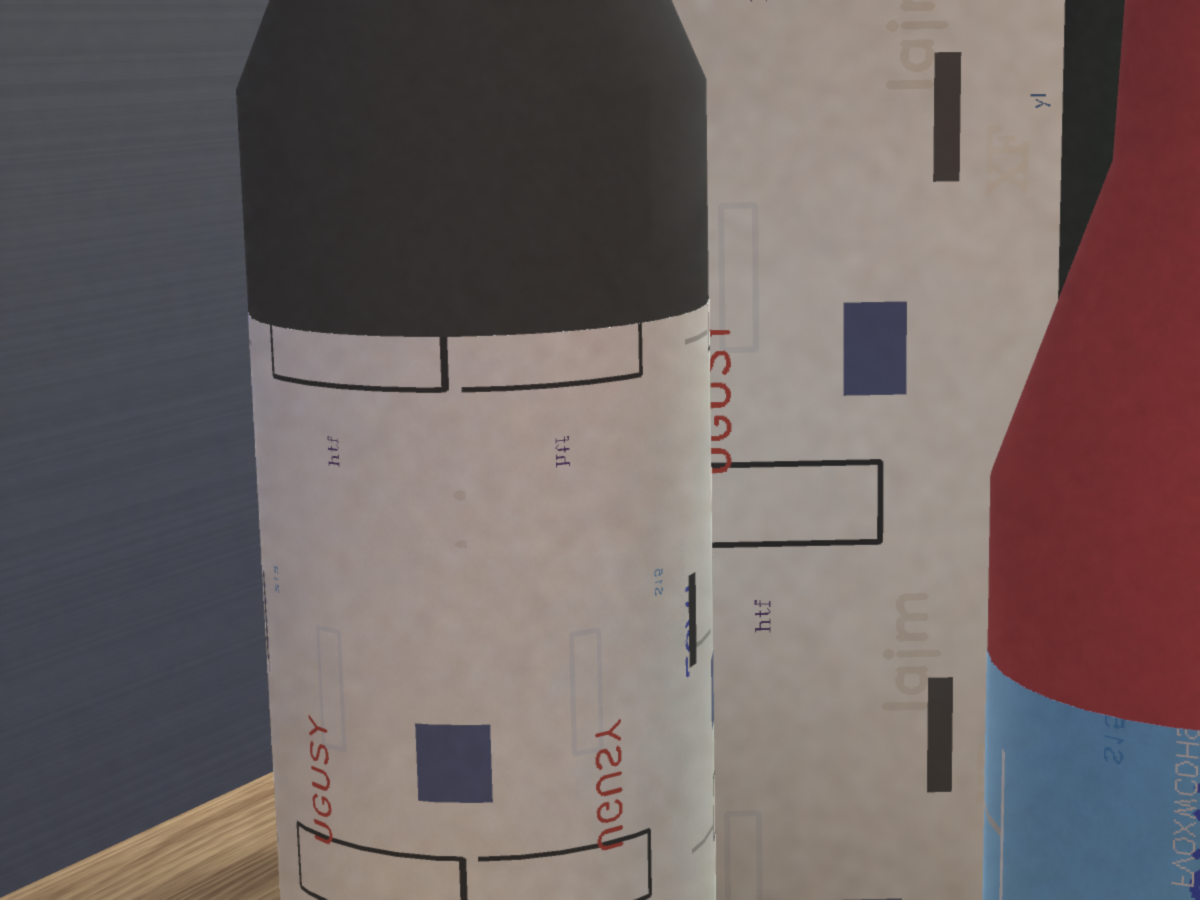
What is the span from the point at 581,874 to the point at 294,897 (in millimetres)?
52

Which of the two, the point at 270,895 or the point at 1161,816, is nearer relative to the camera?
the point at 1161,816

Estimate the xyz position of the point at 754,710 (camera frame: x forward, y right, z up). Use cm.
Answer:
(44.4, 3.3, -5.6)

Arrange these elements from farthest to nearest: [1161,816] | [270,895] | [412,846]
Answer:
[270,895]
[412,846]
[1161,816]

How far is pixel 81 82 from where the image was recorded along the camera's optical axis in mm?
768

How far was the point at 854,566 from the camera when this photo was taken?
438mm

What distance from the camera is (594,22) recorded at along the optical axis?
308mm

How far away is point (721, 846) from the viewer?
0.450 metres

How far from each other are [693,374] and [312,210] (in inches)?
2.59

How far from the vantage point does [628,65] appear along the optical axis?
1.015 ft

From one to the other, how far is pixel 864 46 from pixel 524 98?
0.445 ft

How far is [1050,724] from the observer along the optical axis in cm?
24.6

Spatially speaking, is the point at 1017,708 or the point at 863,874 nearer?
the point at 1017,708

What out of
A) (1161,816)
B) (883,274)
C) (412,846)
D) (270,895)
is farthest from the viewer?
(270,895)

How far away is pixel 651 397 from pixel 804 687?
0.141 meters

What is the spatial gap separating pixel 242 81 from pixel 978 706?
21.4 centimetres

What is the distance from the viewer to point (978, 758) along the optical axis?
1.464 feet

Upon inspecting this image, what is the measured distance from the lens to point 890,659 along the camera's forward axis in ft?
1.449

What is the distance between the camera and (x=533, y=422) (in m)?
0.310

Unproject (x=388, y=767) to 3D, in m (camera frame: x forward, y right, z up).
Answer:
(0.323, -0.033, -0.050)

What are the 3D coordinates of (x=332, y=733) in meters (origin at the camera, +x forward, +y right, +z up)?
(0.327, -0.042, -0.045)

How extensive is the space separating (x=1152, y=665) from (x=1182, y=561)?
13 millimetres

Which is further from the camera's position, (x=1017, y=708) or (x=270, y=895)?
(x=270, y=895)
